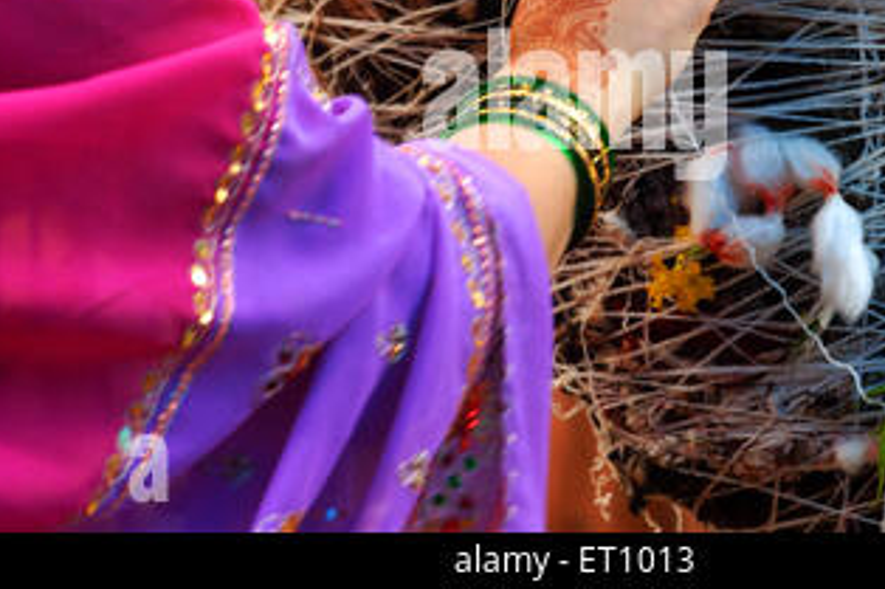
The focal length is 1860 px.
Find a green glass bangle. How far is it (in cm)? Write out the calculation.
Position in the image: (559, 145)
Endpoints: (477, 114), (596, 207)
Apparent span = √((596 − 477)² + (207 − 114)²) = 151 px
True span ≈ 6.0 cm
Depth = focal length × true span / apparent span = 1860 × 6.0 / 151 = 73.9 cm
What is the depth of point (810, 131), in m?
0.845
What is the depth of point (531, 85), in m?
0.750
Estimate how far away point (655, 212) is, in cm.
87.2
